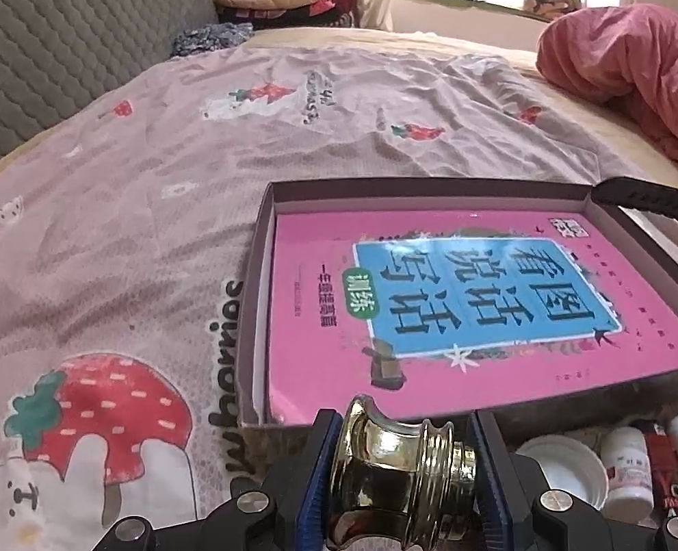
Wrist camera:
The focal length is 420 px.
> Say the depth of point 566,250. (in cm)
31.0 centimetres
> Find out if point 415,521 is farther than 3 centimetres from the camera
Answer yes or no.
yes
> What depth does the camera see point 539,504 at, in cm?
6.4 centimetres
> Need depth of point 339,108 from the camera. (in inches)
22.6 inches
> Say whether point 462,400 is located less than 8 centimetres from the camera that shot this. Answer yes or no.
no
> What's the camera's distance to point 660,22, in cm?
58.2 centimetres
